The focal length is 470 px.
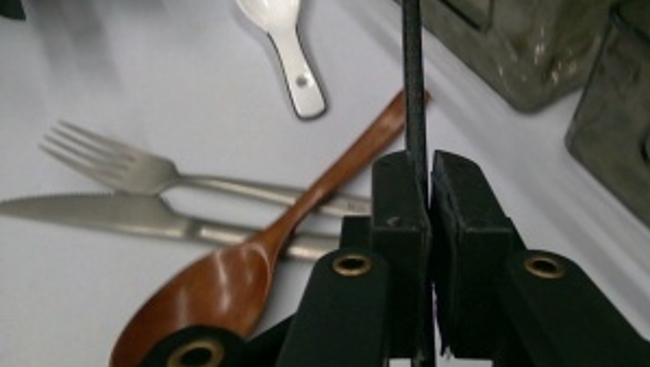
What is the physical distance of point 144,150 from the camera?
0.26 metres

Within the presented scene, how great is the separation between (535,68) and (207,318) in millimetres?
174

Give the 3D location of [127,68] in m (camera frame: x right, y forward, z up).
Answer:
(-0.123, 0.306, 0.073)

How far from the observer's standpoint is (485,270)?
2.81 inches

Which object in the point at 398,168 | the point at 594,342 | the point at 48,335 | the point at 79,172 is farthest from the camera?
the point at 79,172

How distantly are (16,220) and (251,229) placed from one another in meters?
0.12

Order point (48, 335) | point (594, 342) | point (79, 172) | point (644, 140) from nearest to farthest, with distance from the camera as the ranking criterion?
point (594, 342)
point (644, 140)
point (48, 335)
point (79, 172)

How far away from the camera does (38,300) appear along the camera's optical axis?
22.4 centimetres

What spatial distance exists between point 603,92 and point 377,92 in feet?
0.38

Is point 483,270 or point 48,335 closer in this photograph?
point 483,270

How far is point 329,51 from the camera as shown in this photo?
0.920ft

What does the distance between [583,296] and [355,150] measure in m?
0.17

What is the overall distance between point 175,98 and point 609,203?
23.5 centimetres

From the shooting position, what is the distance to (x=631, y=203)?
18.7cm

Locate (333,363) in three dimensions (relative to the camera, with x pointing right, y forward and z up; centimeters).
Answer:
(0.1, 5.2, -1.9)

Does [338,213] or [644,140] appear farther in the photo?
[338,213]

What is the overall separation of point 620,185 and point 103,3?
356 millimetres

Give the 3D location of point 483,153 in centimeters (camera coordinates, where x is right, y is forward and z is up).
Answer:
(7.7, 22.1, 1.5)

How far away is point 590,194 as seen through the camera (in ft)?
0.65

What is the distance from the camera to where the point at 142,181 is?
9.76 inches

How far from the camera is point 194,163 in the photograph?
25.2 centimetres

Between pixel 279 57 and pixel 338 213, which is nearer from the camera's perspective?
pixel 338 213

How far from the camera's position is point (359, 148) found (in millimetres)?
227
